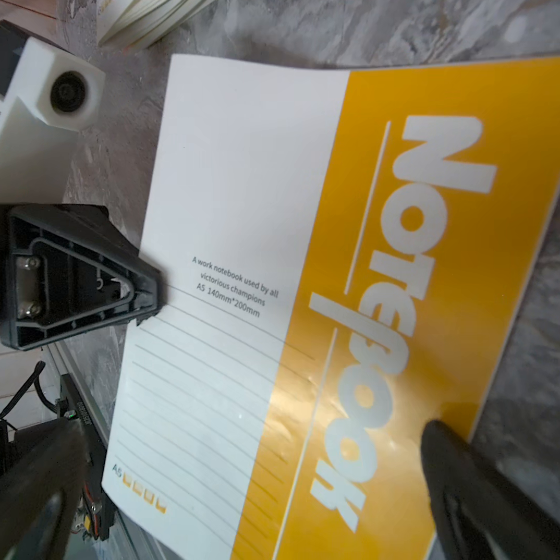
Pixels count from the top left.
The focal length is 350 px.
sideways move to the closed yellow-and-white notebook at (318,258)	right 2 cm
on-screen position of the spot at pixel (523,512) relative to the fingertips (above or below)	below
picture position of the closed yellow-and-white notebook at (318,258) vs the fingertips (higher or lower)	higher
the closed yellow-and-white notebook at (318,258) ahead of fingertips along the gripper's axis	5 cm
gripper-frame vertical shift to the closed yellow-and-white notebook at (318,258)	up 3 cm
